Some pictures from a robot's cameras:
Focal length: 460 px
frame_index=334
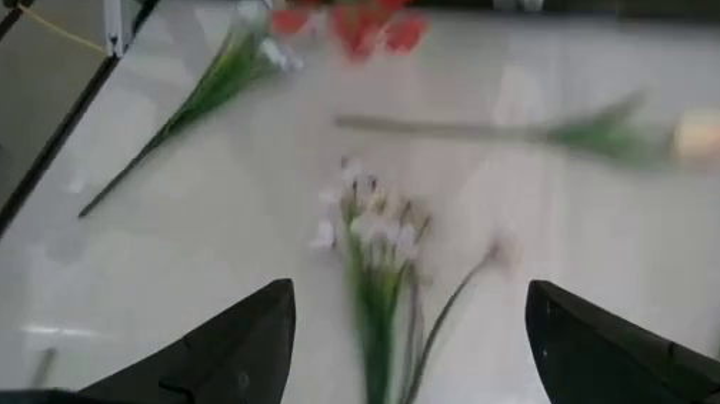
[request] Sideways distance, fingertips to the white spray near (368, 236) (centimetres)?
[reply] Left: 1.3 centimeters.
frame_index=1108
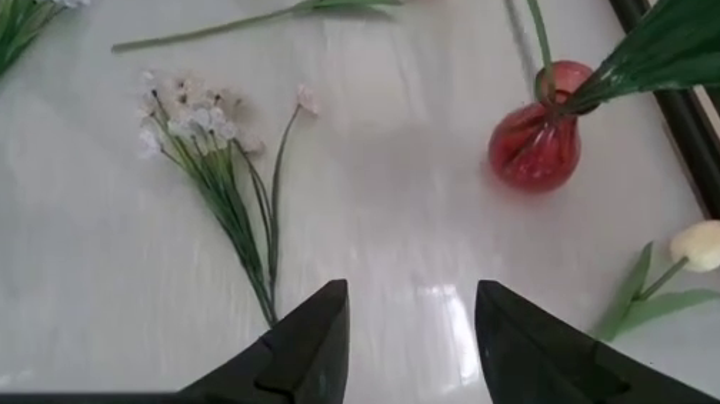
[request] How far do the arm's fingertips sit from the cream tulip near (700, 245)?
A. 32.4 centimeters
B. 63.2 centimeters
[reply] A
